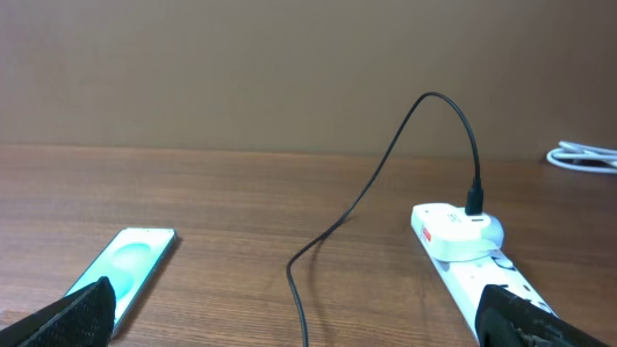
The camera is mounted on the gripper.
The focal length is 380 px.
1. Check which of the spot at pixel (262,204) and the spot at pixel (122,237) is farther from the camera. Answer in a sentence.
Of the spot at pixel (262,204) and the spot at pixel (122,237), the one with the larger depth is the spot at pixel (262,204).
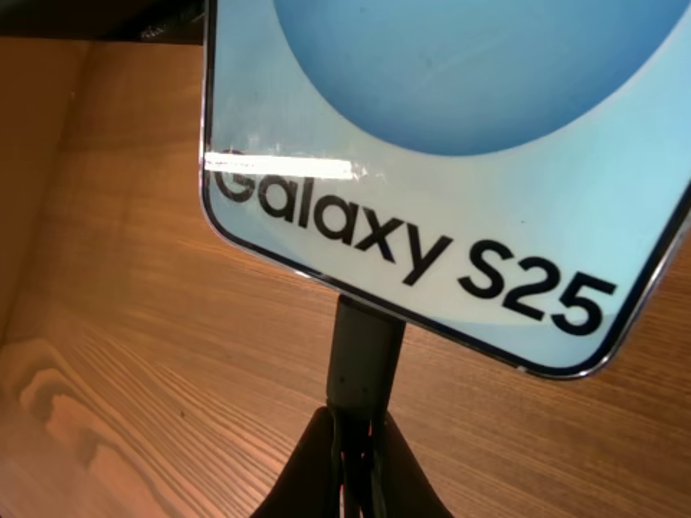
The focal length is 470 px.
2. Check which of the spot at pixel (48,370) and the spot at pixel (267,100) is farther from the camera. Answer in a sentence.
Of the spot at pixel (48,370) and the spot at pixel (267,100), the one with the larger depth is the spot at pixel (48,370).
